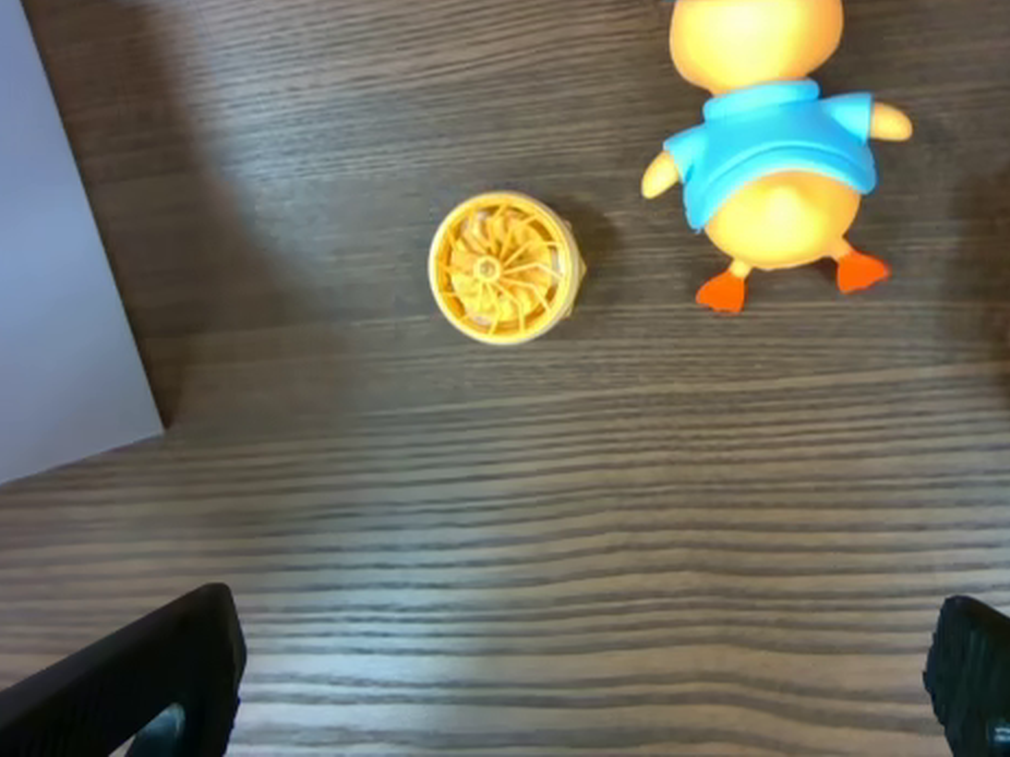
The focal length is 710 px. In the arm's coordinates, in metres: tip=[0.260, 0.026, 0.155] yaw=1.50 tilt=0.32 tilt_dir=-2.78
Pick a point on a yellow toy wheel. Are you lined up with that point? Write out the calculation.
Yellow toy wheel: at (505, 254)
Where the gripper would land: (662, 393)
Gap right in the image ≈ -0.053 m
Gap up in the image ≈ 0.050 m
Image right, in the arm's axes = (cos(yaw), sin(yaw)) = (cos(1.50), sin(1.50)) = (0.071, 0.997)
Image up, in the arm's axes = (-sin(yaw), cos(yaw)) = (-0.997, 0.071)
Move = gap right × image right + gap up × image up = -0.053 × (0.071, 0.997) + 0.050 × (-0.997, 0.071) = (-0.054, -0.049) m
Target = tip + move = (0.260, 0.026) + (-0.054, -0.049) = (0.206, -0.023) m
Distance to move = √((-0.054)² + (-0.049)²) = 0.073 m
Lined up (within 0.02 m)? 0.073 ≥ 0.02, so no
